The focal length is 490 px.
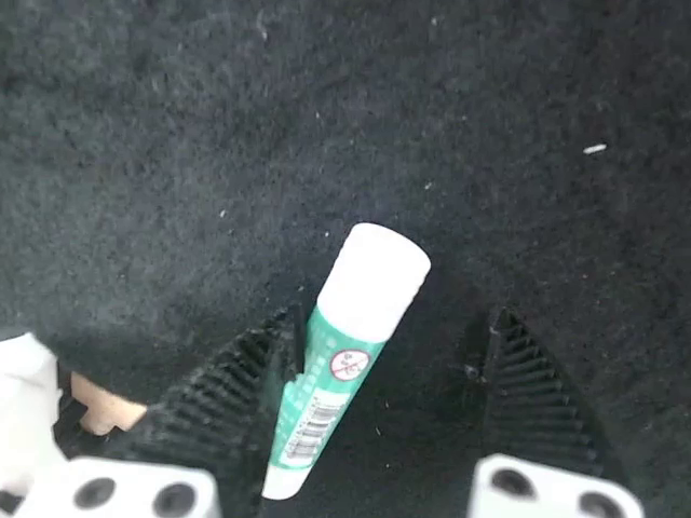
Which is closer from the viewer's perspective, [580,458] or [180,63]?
[580,458]

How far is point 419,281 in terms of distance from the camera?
12.3 cm

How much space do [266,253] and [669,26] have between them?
10.3cm

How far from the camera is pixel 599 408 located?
0.143m

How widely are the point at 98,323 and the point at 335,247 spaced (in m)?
0.076

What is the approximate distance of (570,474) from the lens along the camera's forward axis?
3.14 inches

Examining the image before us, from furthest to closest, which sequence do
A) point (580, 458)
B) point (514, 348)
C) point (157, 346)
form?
point (157, 346) → point (514, 348) → point (580, 458)

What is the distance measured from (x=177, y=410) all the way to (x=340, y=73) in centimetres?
7.7

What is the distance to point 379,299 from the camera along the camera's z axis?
121 millimetres

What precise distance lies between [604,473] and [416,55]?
3.35 inches

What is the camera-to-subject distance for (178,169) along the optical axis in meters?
0.123

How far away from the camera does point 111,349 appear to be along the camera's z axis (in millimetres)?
149

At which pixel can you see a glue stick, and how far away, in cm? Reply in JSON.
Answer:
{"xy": [346, 334], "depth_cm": 12.5}

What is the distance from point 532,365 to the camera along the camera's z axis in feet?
0.344

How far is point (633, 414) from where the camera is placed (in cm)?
14.3

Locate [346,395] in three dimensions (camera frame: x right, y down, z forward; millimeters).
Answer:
(2, 38, 132)

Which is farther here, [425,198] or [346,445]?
[346,445]

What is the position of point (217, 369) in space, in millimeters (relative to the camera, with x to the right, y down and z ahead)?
(-26, 25, 106)
